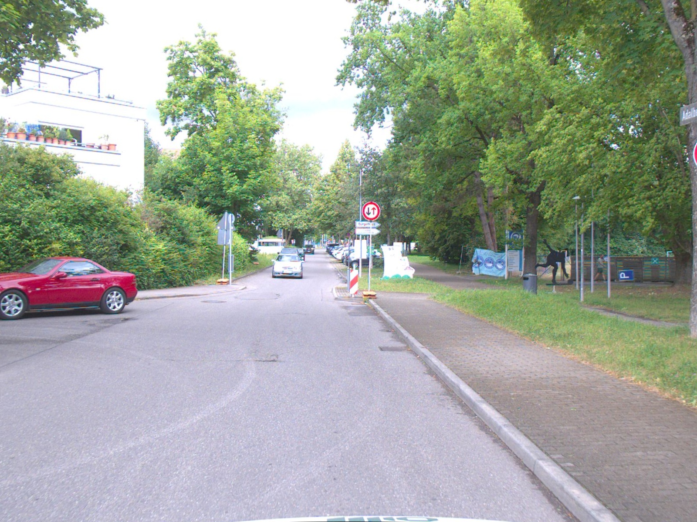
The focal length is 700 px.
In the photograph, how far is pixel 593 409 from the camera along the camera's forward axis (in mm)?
6514

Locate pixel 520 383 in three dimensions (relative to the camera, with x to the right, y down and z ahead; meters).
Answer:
(1.93, 1.31, 7.90)

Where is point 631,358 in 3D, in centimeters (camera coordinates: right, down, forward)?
(347, 113, 864)

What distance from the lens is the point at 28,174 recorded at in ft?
69.2

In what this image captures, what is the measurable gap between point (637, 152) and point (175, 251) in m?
16.9

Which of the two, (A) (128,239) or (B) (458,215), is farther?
(B) (458,215)

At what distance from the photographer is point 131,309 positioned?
16.8 metres

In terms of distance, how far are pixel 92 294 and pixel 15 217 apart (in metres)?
5.44

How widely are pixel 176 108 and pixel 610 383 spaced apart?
4443cm

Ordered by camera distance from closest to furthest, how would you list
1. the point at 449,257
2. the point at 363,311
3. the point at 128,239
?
1. the point at 363,311
2. the point at 128,239
3. the point at 449,257

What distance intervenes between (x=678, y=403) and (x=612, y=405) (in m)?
0.65

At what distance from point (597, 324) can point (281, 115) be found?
42.7m

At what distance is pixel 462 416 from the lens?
22.0ft

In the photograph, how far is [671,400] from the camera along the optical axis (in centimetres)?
679

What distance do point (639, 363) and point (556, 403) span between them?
219 cm

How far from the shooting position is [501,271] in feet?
167

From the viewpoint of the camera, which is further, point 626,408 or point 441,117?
point 441,117

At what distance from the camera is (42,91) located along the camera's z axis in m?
32.1

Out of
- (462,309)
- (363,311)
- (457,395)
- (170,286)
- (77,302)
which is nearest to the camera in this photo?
(457,395)

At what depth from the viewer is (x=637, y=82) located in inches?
490

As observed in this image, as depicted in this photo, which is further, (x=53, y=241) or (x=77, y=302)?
(x=53, y=241)

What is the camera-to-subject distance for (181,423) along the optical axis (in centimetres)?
638

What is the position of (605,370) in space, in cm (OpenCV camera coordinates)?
(311, 126, 853)
